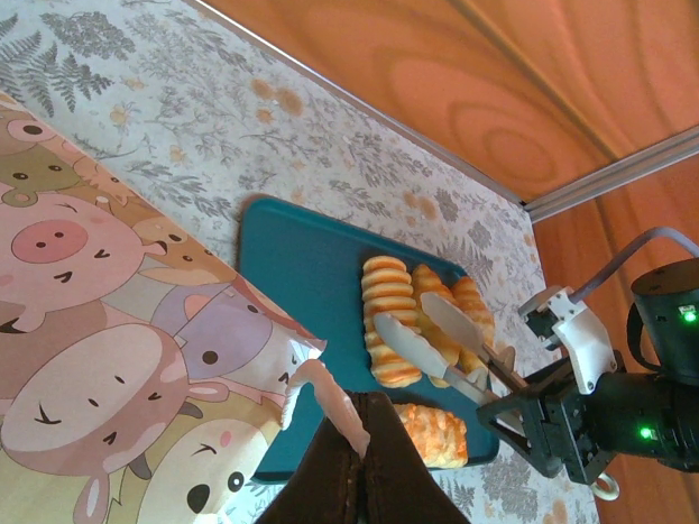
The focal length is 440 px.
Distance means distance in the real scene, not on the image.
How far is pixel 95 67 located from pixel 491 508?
64.3 cm

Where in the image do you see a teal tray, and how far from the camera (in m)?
[295,250], 0.466 m

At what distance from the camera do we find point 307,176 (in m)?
0.524

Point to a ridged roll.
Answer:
(387, 288)

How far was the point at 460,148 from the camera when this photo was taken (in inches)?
31.95

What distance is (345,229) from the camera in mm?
525

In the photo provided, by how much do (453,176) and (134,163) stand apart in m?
0.538

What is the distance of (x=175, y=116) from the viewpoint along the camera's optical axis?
429 millimetres

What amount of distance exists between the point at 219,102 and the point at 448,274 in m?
0.383

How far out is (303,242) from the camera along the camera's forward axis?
477 mm

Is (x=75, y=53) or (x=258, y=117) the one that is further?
(x=258, y=117)

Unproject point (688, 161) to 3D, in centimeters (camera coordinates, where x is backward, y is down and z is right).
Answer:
(-77.8, -18.2, 61.1)

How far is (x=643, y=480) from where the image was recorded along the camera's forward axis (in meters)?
0.695

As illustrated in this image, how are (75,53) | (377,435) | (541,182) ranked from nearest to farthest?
(377,435), (75,53), (541,182)

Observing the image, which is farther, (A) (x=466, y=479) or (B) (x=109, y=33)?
(A) (x=466, y=479)

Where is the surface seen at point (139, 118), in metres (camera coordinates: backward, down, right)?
(-0.403, -0.133, -0.194)

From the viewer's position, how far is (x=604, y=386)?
0.312 m

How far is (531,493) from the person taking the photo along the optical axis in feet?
1.964

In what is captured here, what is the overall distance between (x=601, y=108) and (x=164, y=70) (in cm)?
67.9
